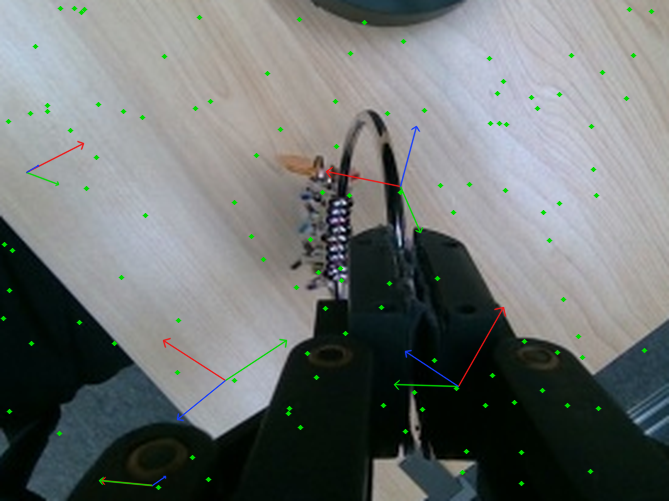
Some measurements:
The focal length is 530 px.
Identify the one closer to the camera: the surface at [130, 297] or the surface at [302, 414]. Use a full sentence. Out of the surface at [130, 297] and the surface at [302, 414], closest to the camera is the surface at [302, 414].
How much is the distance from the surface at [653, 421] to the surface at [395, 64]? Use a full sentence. The Euclidean distance from the surface at [653, 421] to the surface at [395, 64] measures 112.0 centimetres.
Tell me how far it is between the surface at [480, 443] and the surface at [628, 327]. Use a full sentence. The surface at [628, 327] lies at a distance from the surface at [480, 443] of about 31.6 centimetres.
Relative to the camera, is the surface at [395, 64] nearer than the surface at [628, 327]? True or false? true
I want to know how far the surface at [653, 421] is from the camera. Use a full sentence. Seen from the camera, the surface at [653, 421] lies at a depth of 108.2 centimetres.
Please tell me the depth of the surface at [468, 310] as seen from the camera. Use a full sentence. From where the picture was taken, the surface at [468, 310] is about 8.1 centimetres away.
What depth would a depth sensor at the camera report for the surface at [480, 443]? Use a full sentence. The distance between the lens and the surface at [480, 443] is 8.0 centimetres.
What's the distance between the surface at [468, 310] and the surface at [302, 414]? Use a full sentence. A straight line from the surface at [468, 310] to the surface at [302, 414] would be 3.3 centimetres long.
